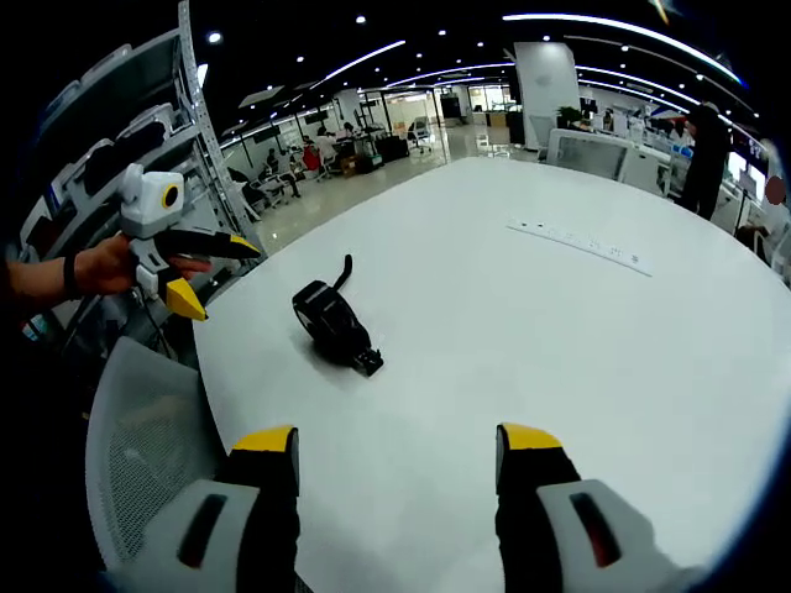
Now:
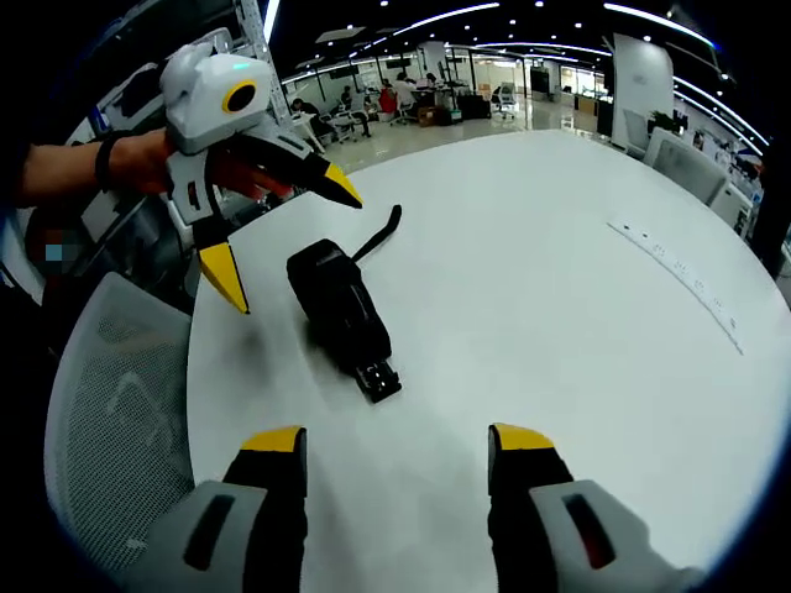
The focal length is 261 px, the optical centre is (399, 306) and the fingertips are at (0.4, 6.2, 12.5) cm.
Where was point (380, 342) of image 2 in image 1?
[364, 341]
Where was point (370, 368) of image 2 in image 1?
[360, 355]
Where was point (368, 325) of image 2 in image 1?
[354, 329]
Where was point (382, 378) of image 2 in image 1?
[370, 358]
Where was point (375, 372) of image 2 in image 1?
[364, 357]
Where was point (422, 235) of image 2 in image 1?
[371, 274]
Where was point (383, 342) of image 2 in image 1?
[366, 341]
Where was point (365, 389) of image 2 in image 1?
[361, 367]
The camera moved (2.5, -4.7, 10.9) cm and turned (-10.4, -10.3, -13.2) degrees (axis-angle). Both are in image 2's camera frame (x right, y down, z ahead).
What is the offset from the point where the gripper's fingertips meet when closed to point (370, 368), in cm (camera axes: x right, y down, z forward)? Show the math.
In image 1: (360, 355)
Lens distortion: small
Corrected for the turn = (360, 355) rotated by (10.4, 10.3, 13.2) degrees = (403, 302)
Shift in y = 302 - 368 = -66 px
Pixels from centre = 302 - 306 = -4 px
Depth = (focal length · move down - pixels from centre · move ahead) / shift = (261 · (-4.7) - (-4) · 10.9) / (-66) = (-1226.7 - (-43.6)) / (-66) = -1183.1 / (-66) = 17.9 cm
Right of the camera ≈ -2.1 cm
Down from the camera ≈ 4.4 cm
Offset = (right, down, depth) - fingertips = (-2.1, 4.4, 17.9) - (0.4, 6.2, 12.5) = (-2.5, -1.8, 5.4) cm
Is that point where the fingertips would close? no
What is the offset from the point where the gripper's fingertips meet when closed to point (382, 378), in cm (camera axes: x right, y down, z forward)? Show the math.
In image 1: (370, 358)
Lens distortion: small
Corrected for the turn = (370, 358) rotated by (10.4, 10.3, 13.2) degrees = (411, 308)
Shift in y = 308 - 378 = -70 px
Pixels from centre = 308 - 306 = 2 px
Depth = (focal length · move down - pixels from centre · move ahead) / shift = (261 · (-4.7) - 2 · 10.9) / (-70) = (-1226.7 - 21.8) / (-70) = -1248.5 / (-70) = 17.8 cm
Right of the camera ≈ -1.2 cm
Down from the camera ≈ 5.1 cm
Offset = (right, down, depth) - fingertips = (-1.2, 5.1, 17.8) - (0.4, 6.2, 12.5) = (-1.6, -1.1, 5.3) cm
Is that point where the fingertips would close? no
